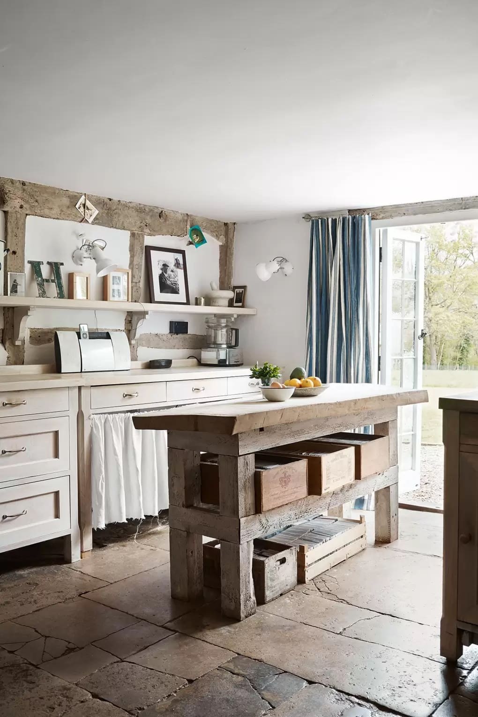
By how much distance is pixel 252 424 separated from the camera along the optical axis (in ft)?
8.91

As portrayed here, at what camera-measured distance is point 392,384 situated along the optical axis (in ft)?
16.5

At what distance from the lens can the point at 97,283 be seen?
4.62 m

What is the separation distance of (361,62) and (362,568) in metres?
2.48

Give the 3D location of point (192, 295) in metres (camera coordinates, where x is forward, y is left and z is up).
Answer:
(5.46, 0.40, 0.54)

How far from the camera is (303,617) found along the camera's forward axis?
9.31ft

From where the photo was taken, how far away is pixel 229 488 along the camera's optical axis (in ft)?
9.17

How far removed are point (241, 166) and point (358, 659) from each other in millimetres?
2649

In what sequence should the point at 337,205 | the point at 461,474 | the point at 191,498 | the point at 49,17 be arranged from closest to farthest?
the point at 49,17 < the point at 461,474 < the point at 191,498 < the point at 337,205

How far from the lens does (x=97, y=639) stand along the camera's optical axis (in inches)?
104

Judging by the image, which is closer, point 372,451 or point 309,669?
point 309,669

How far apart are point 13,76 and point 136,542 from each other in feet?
8.94

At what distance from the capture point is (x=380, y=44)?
216cm

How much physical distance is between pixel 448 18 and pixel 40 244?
303 cm

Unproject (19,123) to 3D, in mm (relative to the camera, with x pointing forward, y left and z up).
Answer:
(2973, 1022, 1092)

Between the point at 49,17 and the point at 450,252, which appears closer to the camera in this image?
the point at 49,17

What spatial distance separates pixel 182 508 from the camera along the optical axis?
298 cm

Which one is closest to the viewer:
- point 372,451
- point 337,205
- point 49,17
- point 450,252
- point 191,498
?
point 49,17

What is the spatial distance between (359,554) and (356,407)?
3.11 feet

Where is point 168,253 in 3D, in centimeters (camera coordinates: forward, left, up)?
(516, 57, 85)

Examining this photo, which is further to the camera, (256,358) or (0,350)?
(256,358)

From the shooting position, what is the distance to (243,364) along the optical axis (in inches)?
225

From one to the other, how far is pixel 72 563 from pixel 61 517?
0.91 ft
